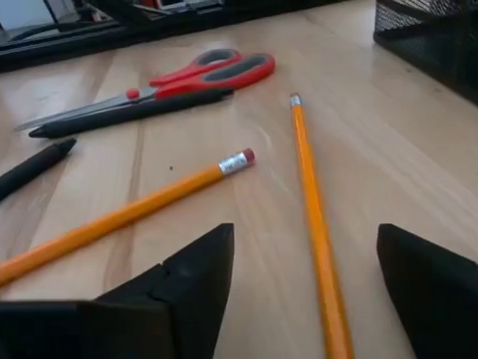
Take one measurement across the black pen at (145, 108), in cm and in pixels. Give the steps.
Physical size ≈ 13.8 cm
Edge pixels: (29, 135), (232, 89)
Apparent size = √((232 - 29)² + (135 - 89)²) = 208 px
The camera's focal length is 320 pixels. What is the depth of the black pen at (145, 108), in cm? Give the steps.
Distance = focal length · physical size / apparent size = 320 · 13.8 / 208 = 21.2 cm
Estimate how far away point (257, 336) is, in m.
0.098
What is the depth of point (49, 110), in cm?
25.2
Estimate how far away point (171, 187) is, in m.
0.150
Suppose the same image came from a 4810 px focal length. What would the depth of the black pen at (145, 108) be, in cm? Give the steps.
Distance = focal length · physical size / apparent size = 4810 · 13.8 / 208 = 319.1 cm
